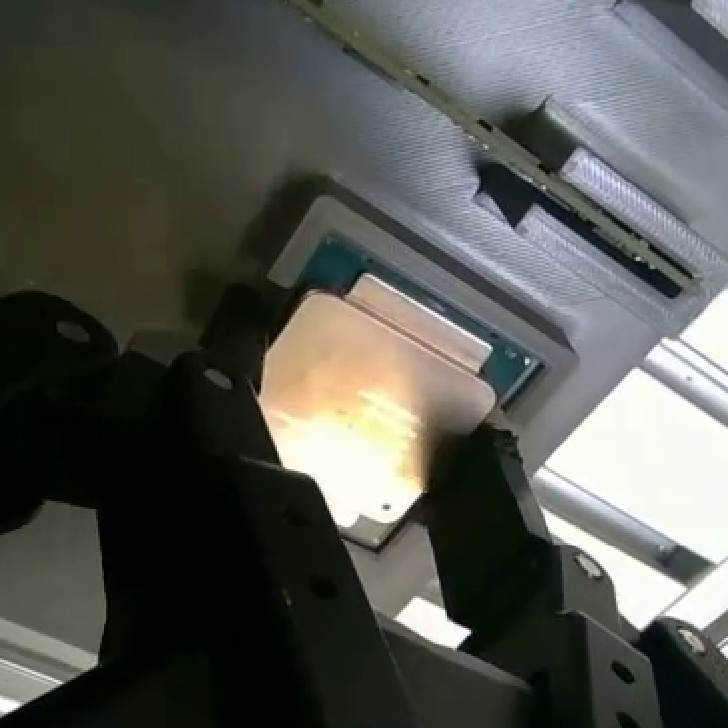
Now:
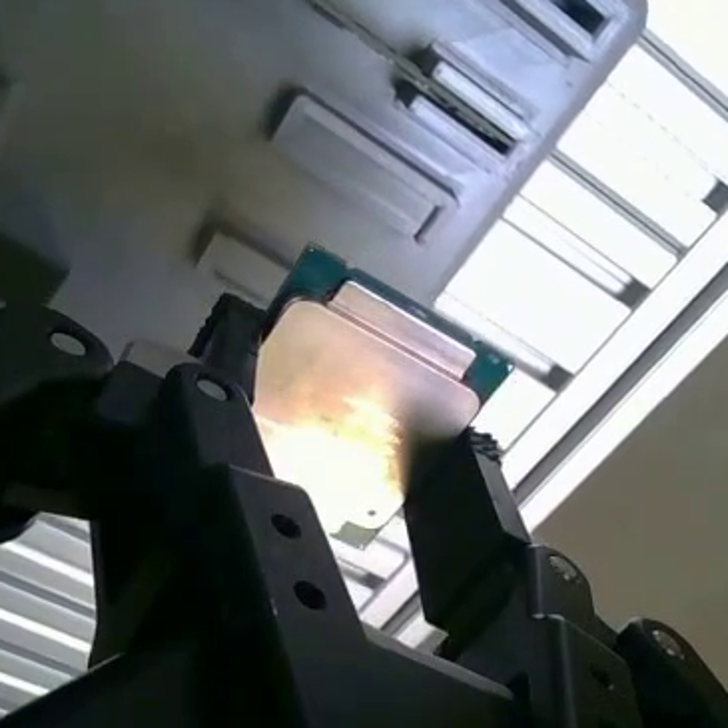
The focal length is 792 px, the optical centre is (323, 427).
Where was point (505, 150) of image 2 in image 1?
[675, 292]
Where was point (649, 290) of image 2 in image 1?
out of view
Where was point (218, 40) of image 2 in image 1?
[180, 103]
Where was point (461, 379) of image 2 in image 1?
moved
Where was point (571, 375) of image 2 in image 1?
[712, 566]
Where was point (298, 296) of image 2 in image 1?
moved
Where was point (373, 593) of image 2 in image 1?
out of view
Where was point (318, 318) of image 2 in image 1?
moved
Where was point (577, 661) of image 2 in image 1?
on the gripper
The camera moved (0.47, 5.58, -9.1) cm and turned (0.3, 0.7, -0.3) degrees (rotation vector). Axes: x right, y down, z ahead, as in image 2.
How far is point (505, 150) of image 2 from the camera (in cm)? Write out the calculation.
Match in image 1: (675, 292)
Lens distortion: small
Corrected for the turn = (675, 292) rotated by (-0.3, -0.7, 0.3) degrees = (664, 299)
Shift in x = 664 − 505 = 159 px
Pixels from centre = 664 − 323 = 341 px
Depth = (focal length × move right − pixels from centre × move ahead) / shift = (792 × 0.47 − 341 × (-9.1)) / 159 = (372.24 − (-3103.1)) / 159 = 3475.34 / 159 = 21.9 cm
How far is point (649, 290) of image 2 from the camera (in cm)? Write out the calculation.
Match in image 1: out of view, so can't triangulate
Estimated depth ≈ 27.4 cm
